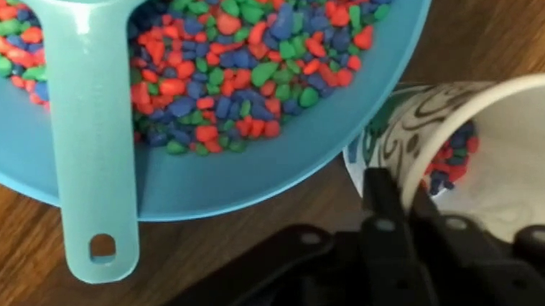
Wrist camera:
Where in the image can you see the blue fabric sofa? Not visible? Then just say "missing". missing
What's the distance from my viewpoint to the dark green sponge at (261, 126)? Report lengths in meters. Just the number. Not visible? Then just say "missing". missing
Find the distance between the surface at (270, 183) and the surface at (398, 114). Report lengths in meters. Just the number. 0.05
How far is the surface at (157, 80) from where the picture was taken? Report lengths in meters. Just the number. 0.19
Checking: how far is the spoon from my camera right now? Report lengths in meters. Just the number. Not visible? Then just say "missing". 0.15
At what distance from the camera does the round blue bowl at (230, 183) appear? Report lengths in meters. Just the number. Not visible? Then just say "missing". 0.19
